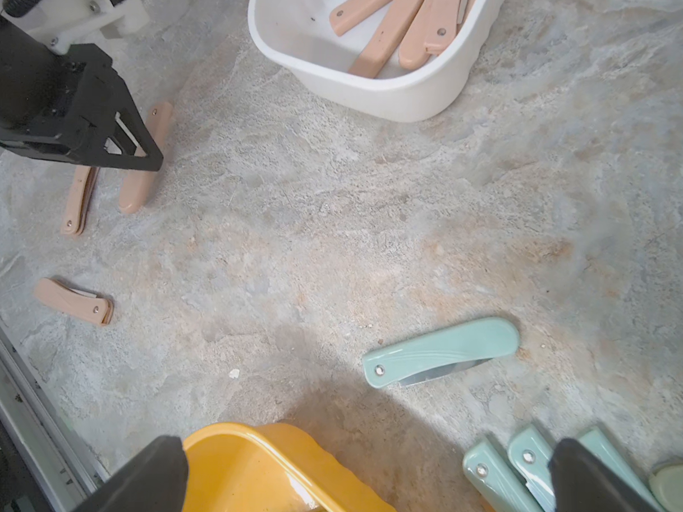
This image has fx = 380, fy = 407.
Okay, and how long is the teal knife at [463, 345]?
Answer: It measures roughly 10 cm.
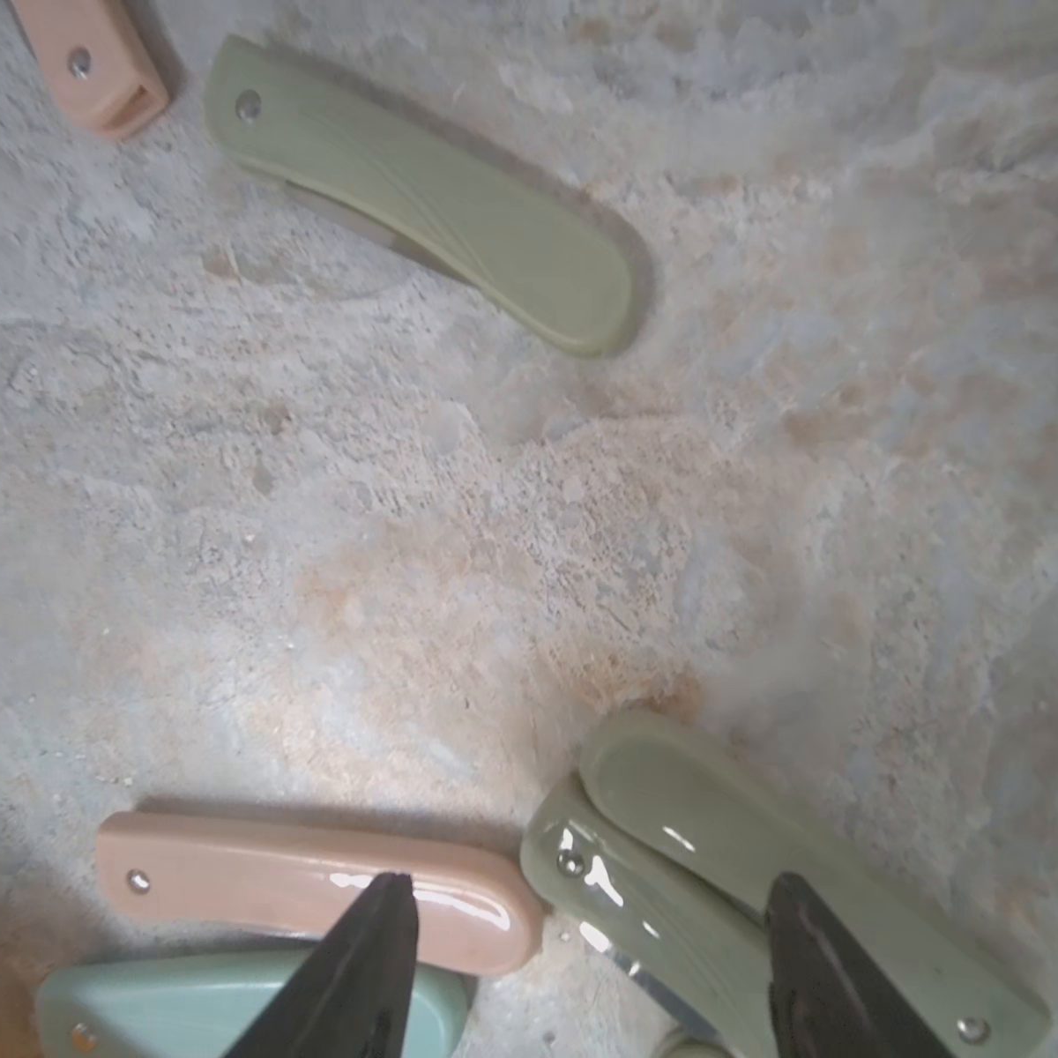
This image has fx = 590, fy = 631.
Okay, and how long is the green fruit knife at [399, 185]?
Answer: It measures roughly 11 cm.
